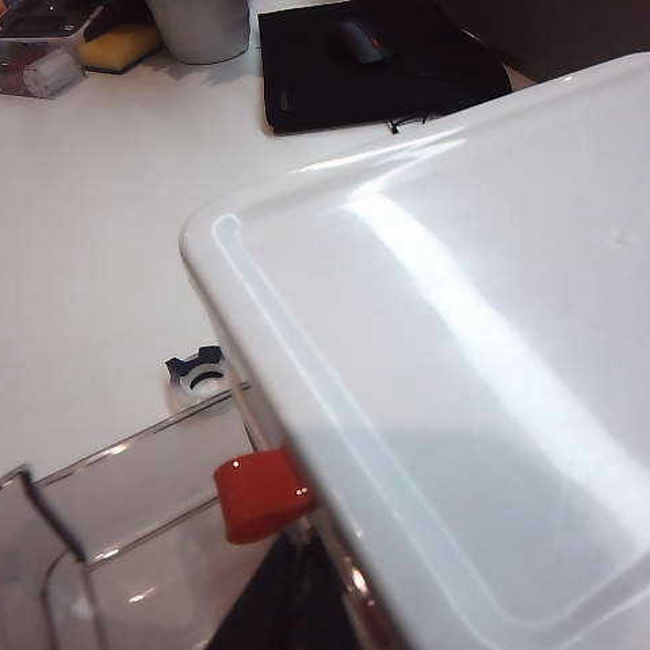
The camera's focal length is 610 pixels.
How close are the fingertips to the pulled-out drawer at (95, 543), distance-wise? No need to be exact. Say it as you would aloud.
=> three hundred millimetres
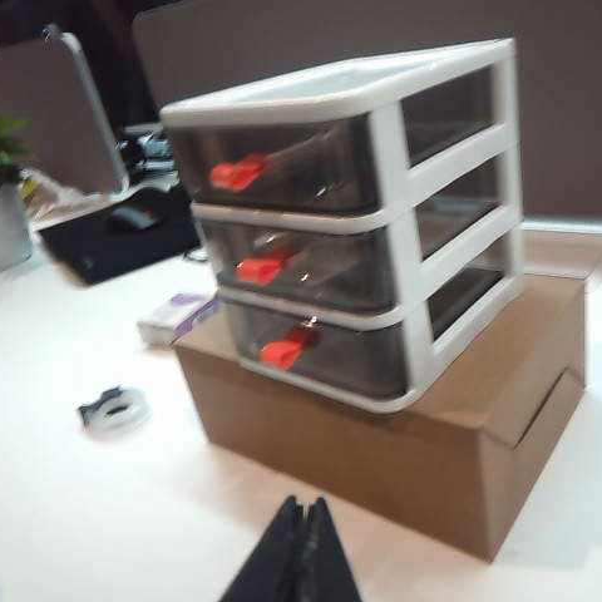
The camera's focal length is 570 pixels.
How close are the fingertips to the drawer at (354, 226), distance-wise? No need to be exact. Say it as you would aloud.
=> one hundred seventy-one millimetres
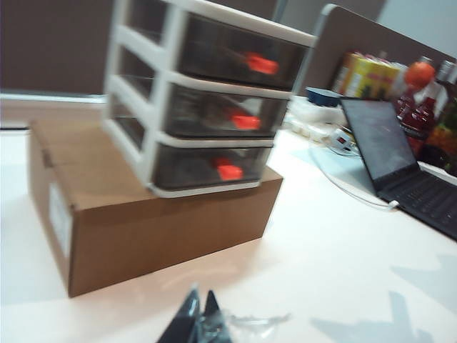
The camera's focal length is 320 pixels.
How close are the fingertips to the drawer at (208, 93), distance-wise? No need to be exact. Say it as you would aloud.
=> two hundred millimetres
